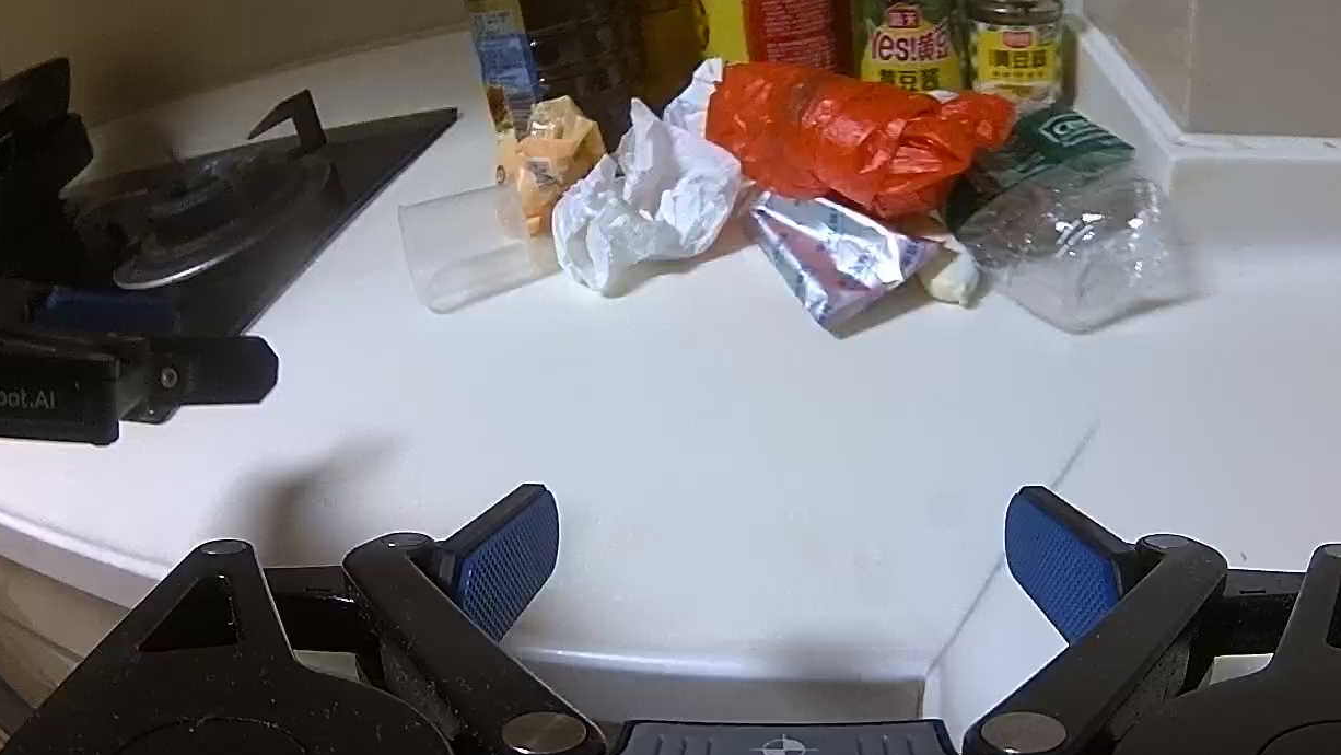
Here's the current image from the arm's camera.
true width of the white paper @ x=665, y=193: 94 mm
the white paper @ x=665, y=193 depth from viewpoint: 400 mm
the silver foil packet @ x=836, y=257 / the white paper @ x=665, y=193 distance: 96 mm
